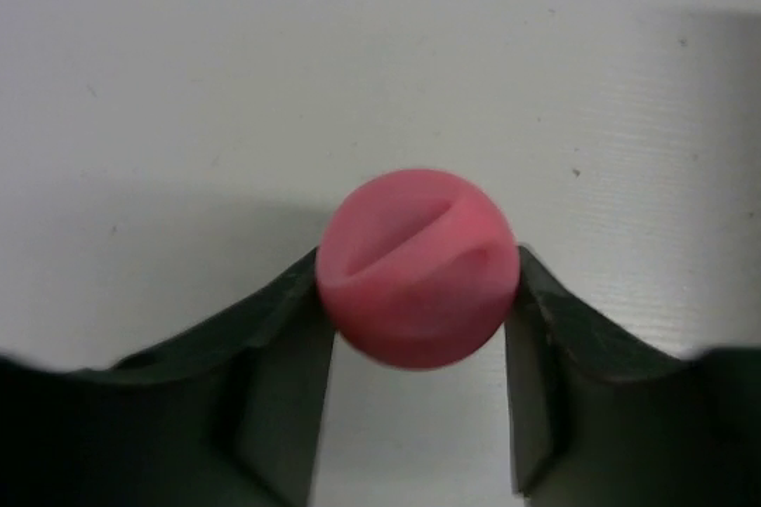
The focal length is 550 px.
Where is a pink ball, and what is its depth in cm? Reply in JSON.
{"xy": [416, 260], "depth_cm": 10.3}
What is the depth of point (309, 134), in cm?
24.5
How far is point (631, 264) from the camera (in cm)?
22.9
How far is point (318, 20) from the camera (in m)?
0.256
